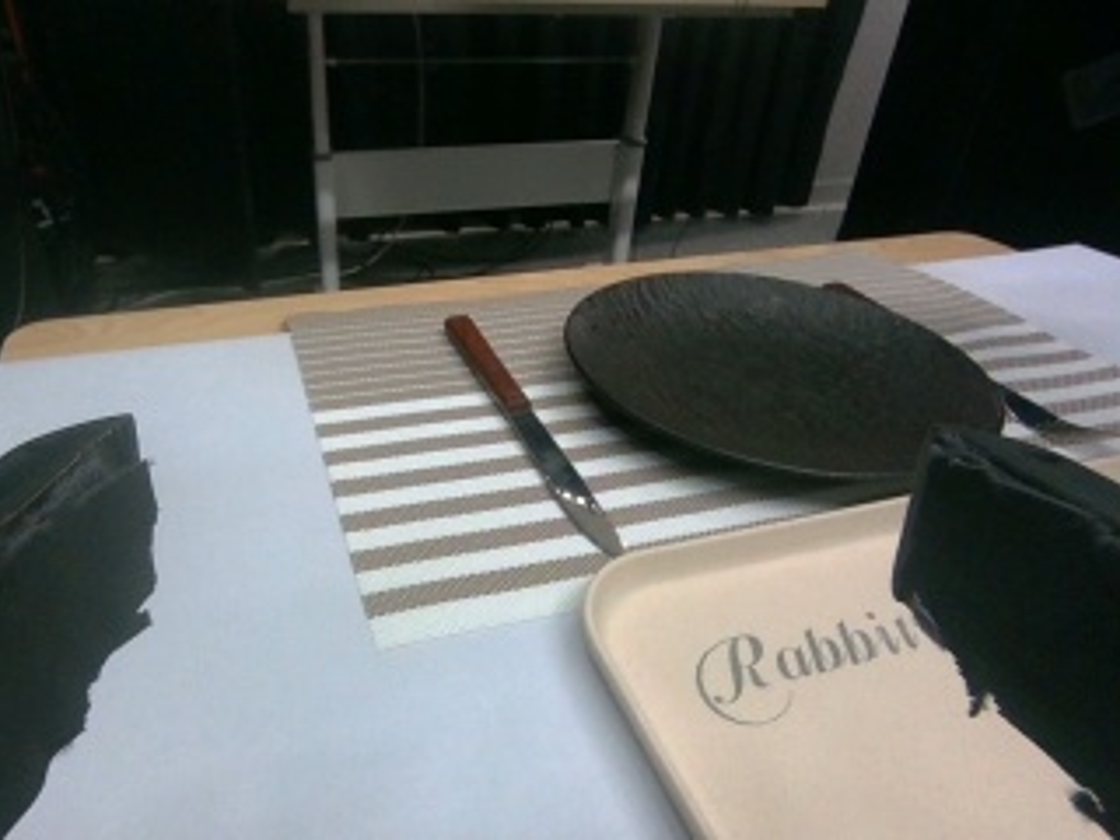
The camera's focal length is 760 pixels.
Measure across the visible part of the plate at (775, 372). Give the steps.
Real size ~ 20.4 cm
Edges: (565, 325), (998, 425)
Apparent size = sqrt((998 - 565)**2 + (425 - 325)**2) = 444 px
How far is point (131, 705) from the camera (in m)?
0.230
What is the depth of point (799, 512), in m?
0.313
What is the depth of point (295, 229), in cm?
220.8
